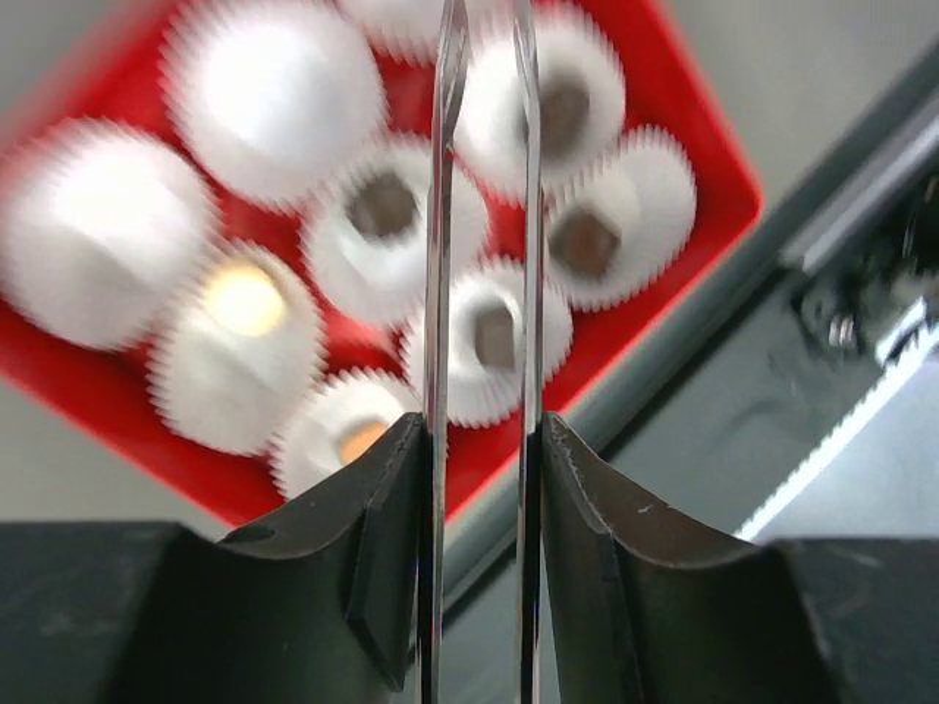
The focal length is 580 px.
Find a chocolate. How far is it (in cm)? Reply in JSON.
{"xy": [584, 242], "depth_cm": 27.0}
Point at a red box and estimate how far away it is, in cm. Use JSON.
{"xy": [109, 79], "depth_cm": 18.5}
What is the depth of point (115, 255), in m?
0.214
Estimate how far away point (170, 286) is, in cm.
22.1
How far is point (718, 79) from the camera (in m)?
0.286
